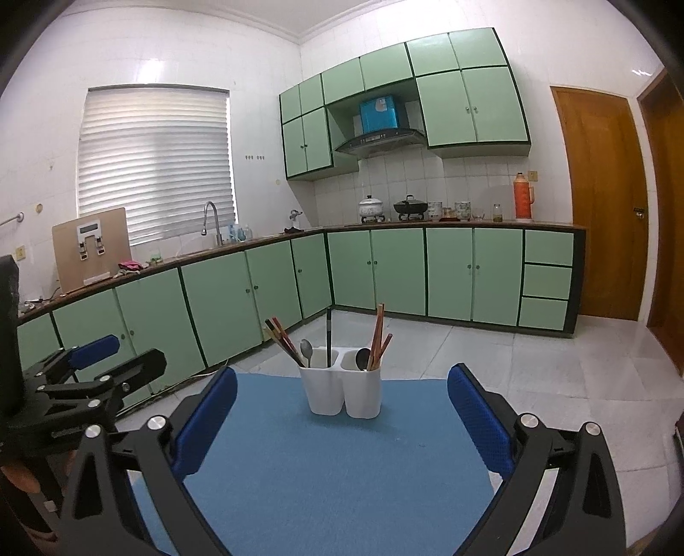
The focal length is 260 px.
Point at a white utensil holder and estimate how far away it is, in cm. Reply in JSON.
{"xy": [328, 387], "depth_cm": 45.7}
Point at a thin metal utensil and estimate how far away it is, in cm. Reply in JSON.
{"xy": [307, 350], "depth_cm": 49.9}
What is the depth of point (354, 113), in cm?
227.6
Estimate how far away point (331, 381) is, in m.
0.451
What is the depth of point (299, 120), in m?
2.282
